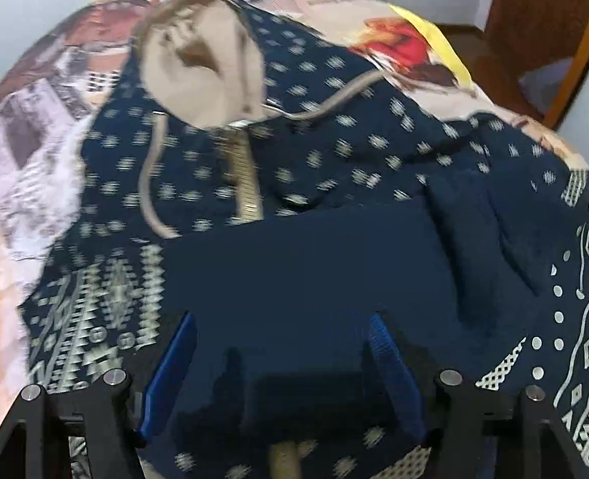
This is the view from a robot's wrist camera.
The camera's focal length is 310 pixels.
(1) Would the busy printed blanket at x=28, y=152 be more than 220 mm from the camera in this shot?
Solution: Yep
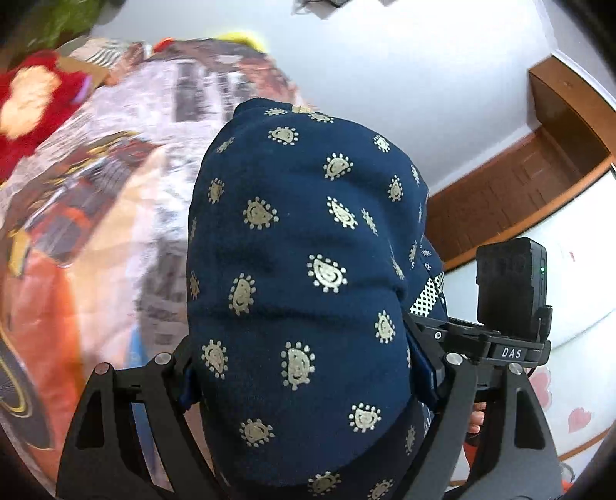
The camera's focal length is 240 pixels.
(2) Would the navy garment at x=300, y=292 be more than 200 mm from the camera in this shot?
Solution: Nope
